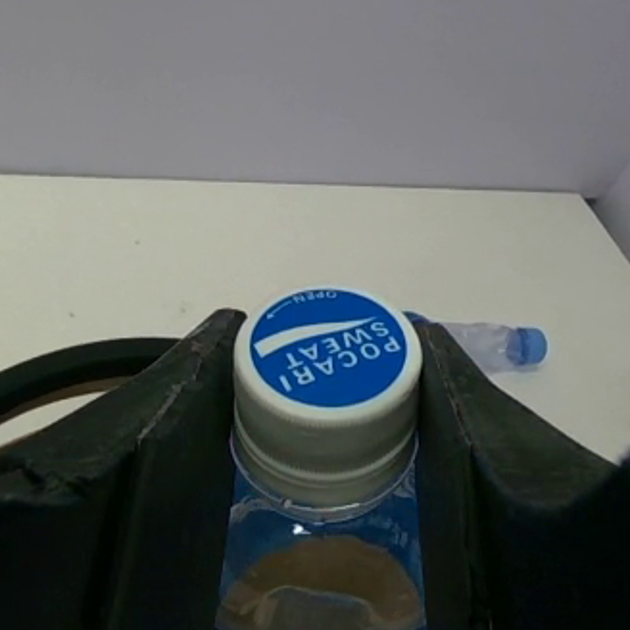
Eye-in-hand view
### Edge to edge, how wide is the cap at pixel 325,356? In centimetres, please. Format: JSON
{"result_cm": 2.7}

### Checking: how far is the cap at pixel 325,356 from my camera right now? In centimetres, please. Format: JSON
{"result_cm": 11.5}

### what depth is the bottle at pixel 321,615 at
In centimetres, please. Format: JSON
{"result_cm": 13.6}

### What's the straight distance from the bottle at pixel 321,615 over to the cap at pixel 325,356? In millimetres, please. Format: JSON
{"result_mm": 54}

